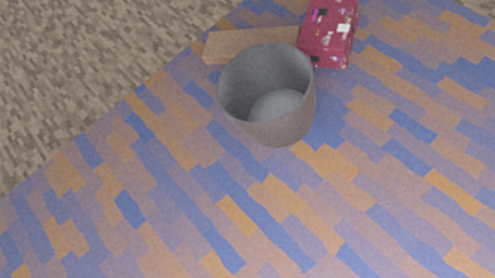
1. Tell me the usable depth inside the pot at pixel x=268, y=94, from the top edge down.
9.3 cm
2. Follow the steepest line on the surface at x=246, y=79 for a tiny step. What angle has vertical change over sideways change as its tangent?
81 deg
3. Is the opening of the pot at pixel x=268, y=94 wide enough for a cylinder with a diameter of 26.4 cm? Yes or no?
no
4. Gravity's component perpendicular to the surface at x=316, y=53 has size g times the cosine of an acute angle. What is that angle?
89 deg
